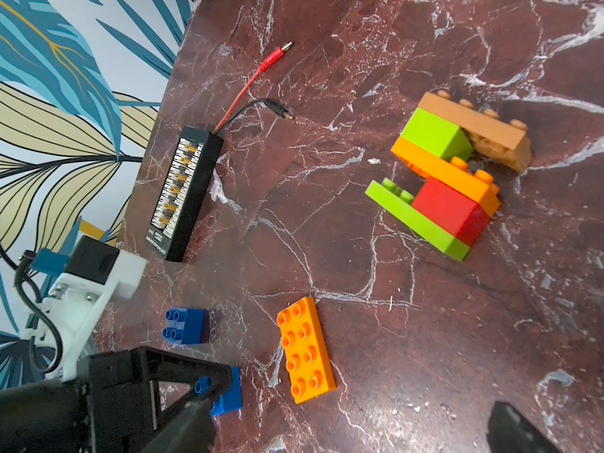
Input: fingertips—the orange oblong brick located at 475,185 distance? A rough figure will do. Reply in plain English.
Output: The orange oblong brick located at 475,185 lies roughly 12 cm from the fingertips.
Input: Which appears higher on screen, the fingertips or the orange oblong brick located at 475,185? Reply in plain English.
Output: In the photo, the orange oblong brick located at 475,185 appears higher than the fingertips.
